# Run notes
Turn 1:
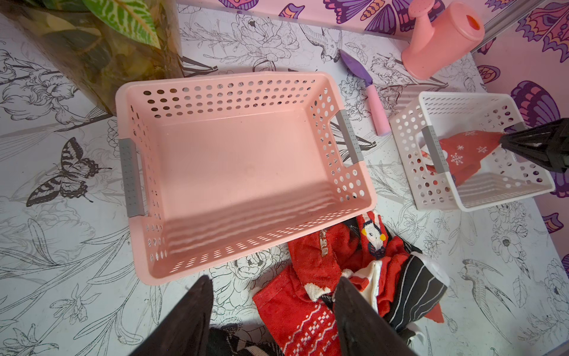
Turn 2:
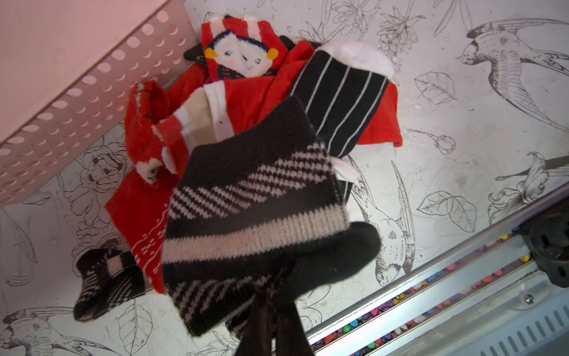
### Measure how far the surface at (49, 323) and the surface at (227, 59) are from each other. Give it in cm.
34.1 cm

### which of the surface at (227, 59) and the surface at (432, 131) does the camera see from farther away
the surface at (432, 131)

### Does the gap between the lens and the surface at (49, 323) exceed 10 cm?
yes

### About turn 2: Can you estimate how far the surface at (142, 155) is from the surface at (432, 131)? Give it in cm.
29.3 cm

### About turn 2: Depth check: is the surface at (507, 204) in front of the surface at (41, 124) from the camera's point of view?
no

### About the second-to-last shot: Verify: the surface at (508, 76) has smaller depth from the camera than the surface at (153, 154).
no

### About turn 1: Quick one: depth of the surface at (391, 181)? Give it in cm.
40.2 cm

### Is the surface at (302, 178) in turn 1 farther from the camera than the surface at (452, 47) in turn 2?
yes

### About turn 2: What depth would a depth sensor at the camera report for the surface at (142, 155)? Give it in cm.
16.8 cm

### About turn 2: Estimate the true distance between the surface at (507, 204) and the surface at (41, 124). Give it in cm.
45.2 cm

